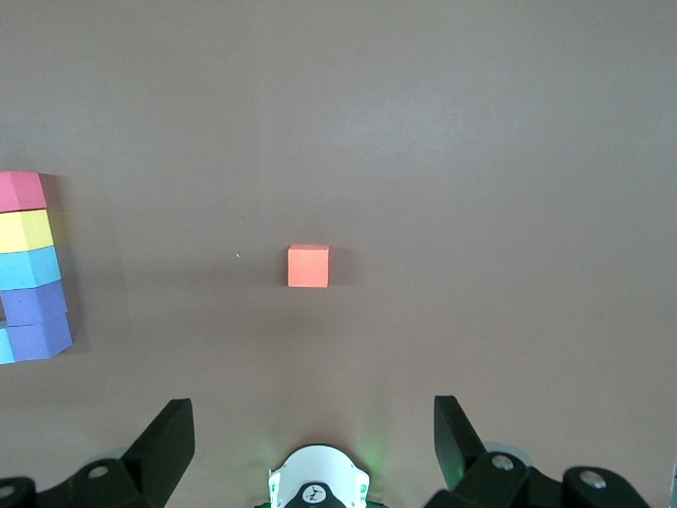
Which direction, left or right from the camera's perspective, does the red block @ (22, 195) travel if someone pushes it directly away from the orange cube @ (309, 259)? Left
If this photo were printed on thin paper, held up to a light and viewed from the back, on which side would the yellow block @ (24, 230) be: left or right? Right
Listing the red block @ (22, 195) and the orange cube @ (309, 259) by position from left to right, someone accidentally reversed the order. Which ended up last, the orange cube @ (309, 259) or the red block @ (22, 195)? The red block
Suppose a robot must pull the yellow block @ (24, 230), not push it, so it lines up with the image centre. Which side of the yellow block @ (24, 230) should the gripper hold, right or left? Right
